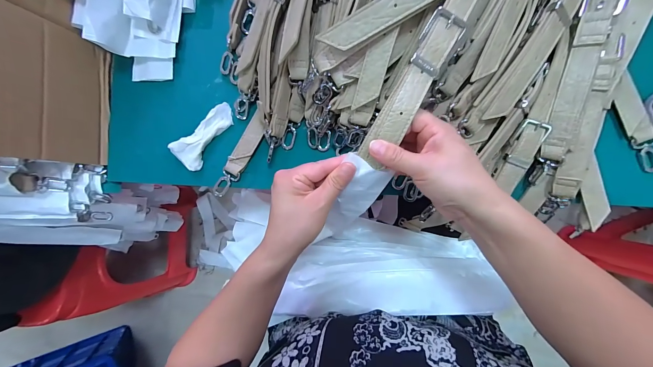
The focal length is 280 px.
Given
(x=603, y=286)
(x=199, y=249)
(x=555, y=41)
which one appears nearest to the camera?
(x=603, y=286)

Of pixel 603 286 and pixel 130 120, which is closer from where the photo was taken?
pixel 603 286

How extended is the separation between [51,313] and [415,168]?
92.2 centimetres

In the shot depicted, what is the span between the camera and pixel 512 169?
0.312m

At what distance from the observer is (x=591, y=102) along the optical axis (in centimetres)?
28.9

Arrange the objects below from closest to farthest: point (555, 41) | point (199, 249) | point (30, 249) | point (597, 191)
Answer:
point (555, 41), point (597, 191), point (30, 249), point (199, 249)

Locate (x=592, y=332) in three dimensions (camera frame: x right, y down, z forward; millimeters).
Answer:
(215, 121, 223)

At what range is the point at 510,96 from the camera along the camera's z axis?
0.279m

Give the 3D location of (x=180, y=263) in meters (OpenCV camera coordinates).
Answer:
(-0.558, 0.304, 1.053)

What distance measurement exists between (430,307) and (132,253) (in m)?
1.123

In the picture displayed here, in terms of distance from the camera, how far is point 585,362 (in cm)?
23.6

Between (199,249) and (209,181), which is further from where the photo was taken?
(199,249)

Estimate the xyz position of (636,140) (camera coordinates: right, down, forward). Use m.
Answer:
(0.364, -0.050, 0.324)

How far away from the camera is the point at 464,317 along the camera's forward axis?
15.72 inches

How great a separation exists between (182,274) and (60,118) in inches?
34.62

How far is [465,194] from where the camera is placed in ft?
0.730

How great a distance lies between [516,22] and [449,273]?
0.315 meters

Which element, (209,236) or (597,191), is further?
(209,236)

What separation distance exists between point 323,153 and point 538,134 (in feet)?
0.798

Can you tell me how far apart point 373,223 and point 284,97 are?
9.70 inches

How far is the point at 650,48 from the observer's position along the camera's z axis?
0.343m

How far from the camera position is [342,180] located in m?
0.266

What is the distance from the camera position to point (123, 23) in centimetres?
34.9
